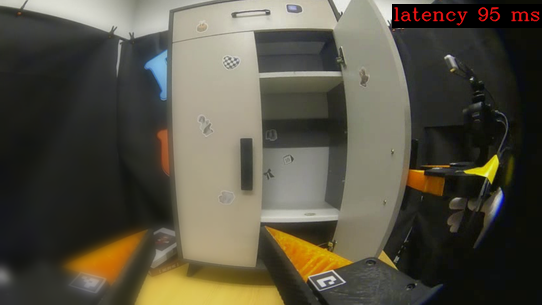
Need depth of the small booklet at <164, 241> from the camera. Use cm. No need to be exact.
About 67 cm

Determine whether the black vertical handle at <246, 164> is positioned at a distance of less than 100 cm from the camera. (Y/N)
Y

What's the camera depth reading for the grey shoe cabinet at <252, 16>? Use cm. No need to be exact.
About 47 cm

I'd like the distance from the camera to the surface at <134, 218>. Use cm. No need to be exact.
About 100 cm

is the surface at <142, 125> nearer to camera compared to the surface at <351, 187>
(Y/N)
N

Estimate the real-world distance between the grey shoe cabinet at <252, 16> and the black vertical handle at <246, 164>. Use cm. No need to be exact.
About 47 cm

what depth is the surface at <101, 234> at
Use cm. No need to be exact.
About 77 cm

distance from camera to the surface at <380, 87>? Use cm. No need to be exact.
About 34 cm

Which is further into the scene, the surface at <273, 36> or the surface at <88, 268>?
The surface at <273, 36>

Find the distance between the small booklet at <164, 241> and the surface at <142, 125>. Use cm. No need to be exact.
About 69 cm

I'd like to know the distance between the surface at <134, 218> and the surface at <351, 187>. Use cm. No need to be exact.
About 117 cm

